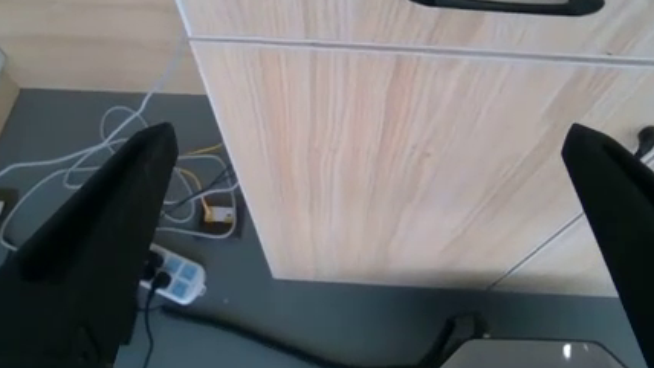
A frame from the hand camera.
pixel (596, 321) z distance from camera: 102.9 cm
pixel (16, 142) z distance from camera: 114.0 cm
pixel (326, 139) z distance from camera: 51.1 cm
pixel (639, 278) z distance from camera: 10.0 cm
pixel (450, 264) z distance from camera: 87.6 cm
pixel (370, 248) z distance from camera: 81.4 cm
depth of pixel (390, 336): 101.2 cm
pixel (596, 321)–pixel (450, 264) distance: 38.9 cm
